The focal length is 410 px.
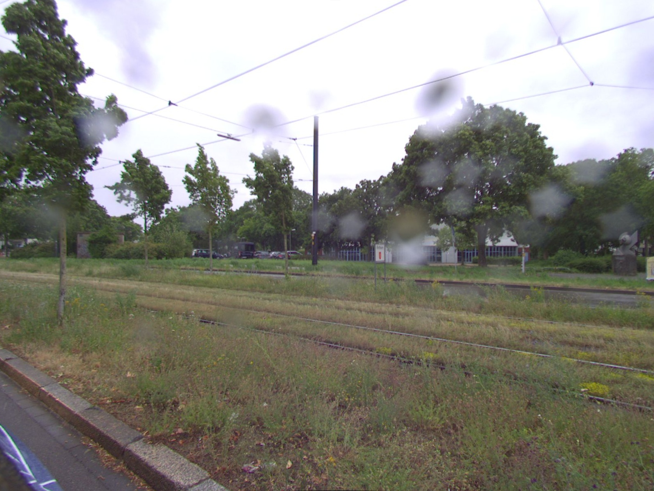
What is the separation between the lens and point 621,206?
155 feet

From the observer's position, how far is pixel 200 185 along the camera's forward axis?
67.2ft

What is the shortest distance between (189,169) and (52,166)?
45.5 feet

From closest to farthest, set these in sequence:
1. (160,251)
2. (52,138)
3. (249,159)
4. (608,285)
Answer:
(52,138) → (608,285) → (249,159) → (160,251)

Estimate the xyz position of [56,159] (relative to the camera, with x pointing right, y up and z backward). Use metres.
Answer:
(-4.73, 1.47, -7.26)

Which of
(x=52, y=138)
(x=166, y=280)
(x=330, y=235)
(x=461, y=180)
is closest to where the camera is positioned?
(x=52, y=138)

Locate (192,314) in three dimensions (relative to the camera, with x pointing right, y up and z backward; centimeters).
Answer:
(-308, -155, -944)

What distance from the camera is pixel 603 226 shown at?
46.4m

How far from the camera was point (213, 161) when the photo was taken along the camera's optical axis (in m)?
20.6

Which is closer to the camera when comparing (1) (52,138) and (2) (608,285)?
(1) (52,138)

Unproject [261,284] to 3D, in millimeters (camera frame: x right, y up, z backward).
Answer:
(-2517, -1460, -15802)

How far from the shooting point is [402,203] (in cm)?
3376

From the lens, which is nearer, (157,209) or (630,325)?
(630,325)

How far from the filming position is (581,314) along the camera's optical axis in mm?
8615

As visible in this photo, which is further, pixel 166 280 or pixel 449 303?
pixel 166 280

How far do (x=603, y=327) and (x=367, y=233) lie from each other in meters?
45.0

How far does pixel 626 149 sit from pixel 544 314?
72.0m

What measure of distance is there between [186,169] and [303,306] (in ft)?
42.7

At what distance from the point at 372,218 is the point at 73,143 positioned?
43.5 metres

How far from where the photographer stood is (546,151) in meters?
28.2

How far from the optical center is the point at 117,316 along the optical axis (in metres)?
8.43

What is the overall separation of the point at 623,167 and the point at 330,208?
160ft

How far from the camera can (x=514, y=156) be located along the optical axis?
31.2 meters
